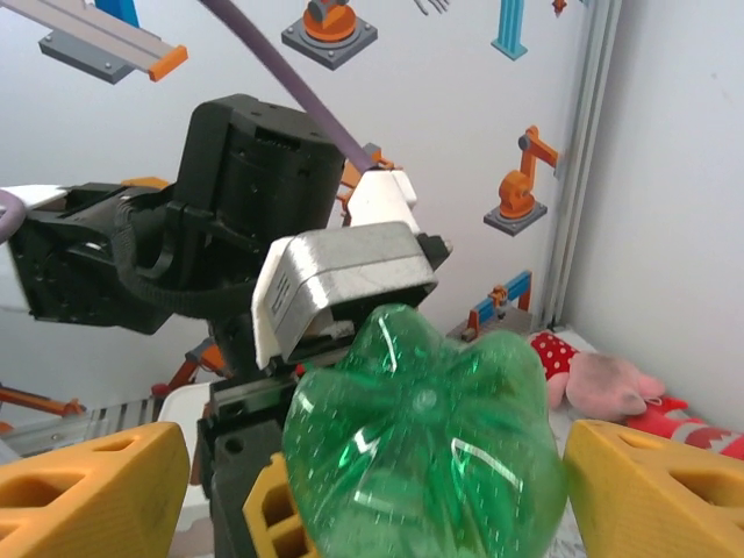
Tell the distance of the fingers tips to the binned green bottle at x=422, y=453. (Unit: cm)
1.1

